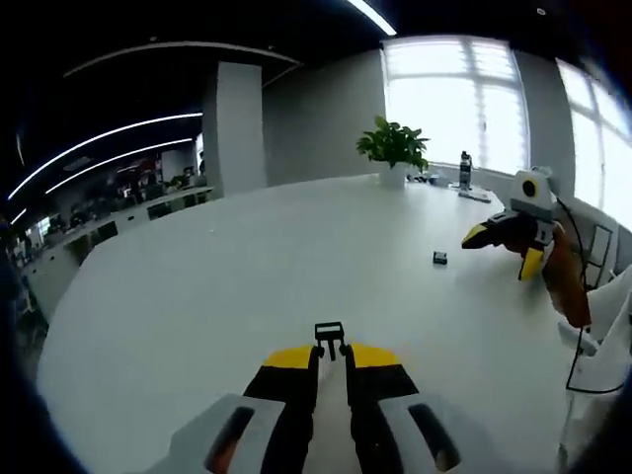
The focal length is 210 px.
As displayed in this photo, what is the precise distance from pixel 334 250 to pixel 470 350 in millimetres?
224

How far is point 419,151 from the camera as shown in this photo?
86.6 centimetres

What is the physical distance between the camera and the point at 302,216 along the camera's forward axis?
48.1 centimetres

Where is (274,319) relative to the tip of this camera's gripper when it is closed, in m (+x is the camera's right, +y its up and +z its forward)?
(-0.044, -0.013, 0.052)

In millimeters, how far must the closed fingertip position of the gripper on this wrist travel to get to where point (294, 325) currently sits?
53

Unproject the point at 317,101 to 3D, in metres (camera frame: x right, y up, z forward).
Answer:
(-0.119, 2.157, 2.498)

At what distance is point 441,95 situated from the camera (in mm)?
1606

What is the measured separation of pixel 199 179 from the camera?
309.8cm

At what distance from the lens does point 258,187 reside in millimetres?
2742

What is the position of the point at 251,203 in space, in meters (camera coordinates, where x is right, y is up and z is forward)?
(-0.254, 0.154, 0.672)

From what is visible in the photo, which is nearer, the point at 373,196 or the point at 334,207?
the point at 334,207

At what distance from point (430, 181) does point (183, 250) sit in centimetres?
141.6

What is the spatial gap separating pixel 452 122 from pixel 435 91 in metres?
0.434

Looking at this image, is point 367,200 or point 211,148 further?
point 211,148

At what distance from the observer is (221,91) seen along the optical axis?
191.3 cm

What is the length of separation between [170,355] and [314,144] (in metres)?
3.136

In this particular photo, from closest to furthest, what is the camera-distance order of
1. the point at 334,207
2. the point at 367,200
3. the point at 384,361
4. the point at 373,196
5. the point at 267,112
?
the point at 384,361 < the point at 334,207 < the point at 367,200 < the point at 373,196 < the point at 267,112

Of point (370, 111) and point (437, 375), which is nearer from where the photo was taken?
point (437, 375)

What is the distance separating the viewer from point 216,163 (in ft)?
7.526

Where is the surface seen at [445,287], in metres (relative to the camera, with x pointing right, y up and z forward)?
(0.135, -0.043, 0.204)

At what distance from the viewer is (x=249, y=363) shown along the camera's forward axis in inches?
5.11

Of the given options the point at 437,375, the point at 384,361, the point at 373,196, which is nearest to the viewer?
the point at 384,361

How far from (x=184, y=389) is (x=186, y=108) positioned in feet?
15.616

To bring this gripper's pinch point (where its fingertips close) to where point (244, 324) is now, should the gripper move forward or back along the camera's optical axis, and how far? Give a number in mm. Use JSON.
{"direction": "forward", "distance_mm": 45}

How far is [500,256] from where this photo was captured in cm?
26.0

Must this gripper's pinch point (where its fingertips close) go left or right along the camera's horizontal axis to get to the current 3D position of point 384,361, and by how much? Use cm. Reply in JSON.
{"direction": "right", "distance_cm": 3.0}

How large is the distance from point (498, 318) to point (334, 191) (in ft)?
2.469
